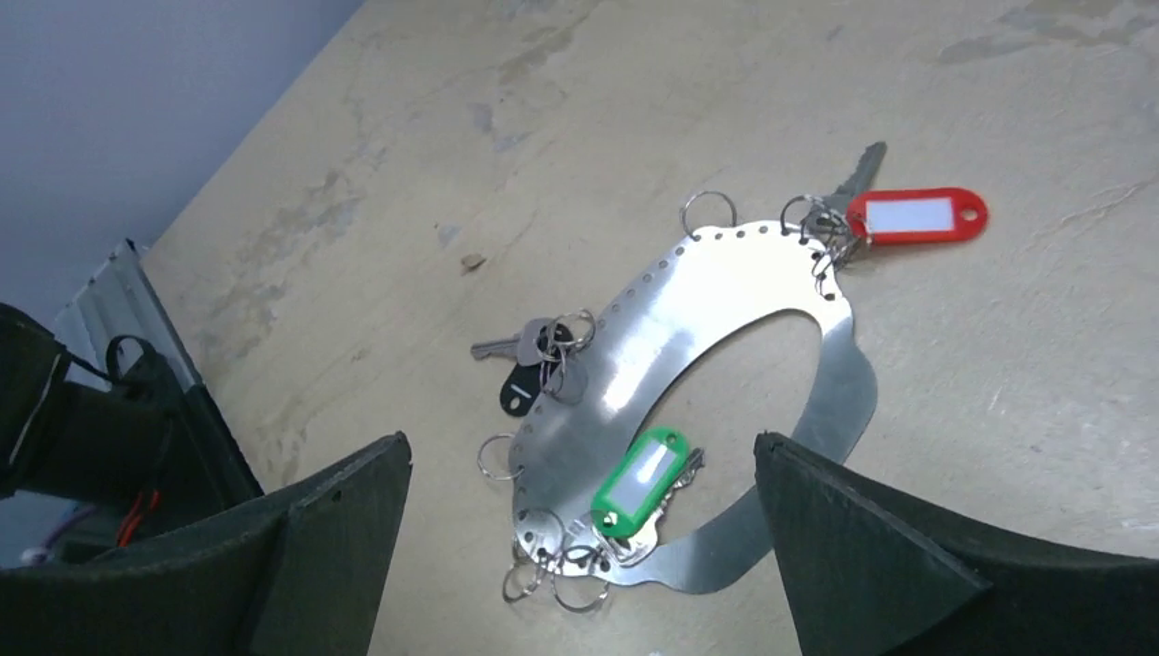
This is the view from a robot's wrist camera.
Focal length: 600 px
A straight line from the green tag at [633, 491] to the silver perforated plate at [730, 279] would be 3.8 in long.
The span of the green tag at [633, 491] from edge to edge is 0.8 in.
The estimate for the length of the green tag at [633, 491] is 1.9 in.
